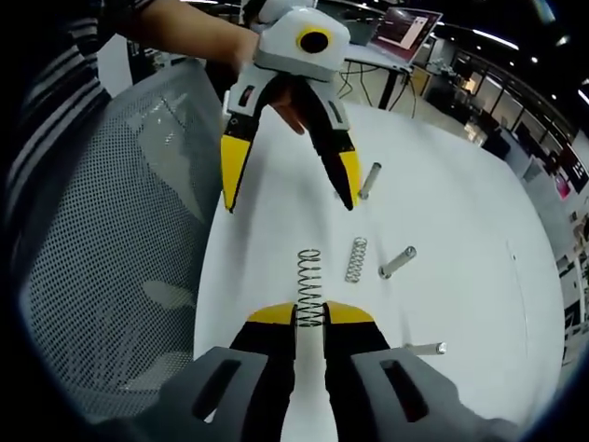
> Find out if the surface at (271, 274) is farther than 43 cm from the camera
Nope.
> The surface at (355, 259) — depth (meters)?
0.209
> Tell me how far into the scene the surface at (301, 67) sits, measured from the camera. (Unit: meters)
0.131
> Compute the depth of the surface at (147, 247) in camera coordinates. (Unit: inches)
6.5
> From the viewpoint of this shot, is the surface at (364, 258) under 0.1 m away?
Nope.
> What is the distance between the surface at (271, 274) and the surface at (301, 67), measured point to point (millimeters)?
197
